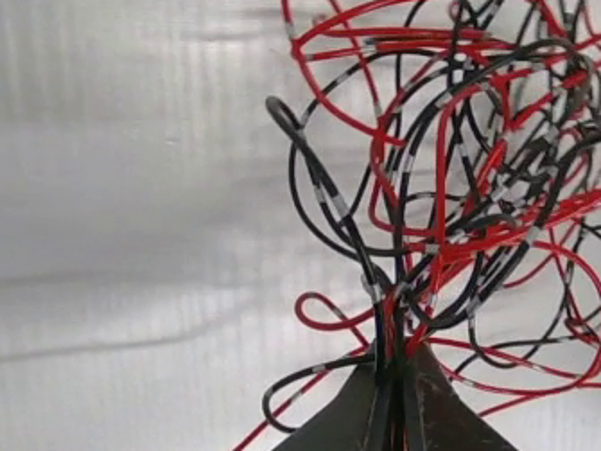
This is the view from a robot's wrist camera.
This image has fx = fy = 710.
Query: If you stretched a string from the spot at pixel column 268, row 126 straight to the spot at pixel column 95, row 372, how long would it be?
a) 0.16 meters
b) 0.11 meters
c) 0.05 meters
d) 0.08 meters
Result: d
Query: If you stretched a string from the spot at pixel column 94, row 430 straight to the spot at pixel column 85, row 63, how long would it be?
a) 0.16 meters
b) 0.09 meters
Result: b
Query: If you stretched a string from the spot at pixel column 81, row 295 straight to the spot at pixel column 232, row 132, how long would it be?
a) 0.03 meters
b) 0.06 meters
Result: b
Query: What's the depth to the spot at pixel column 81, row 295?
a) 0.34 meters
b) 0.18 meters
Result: b
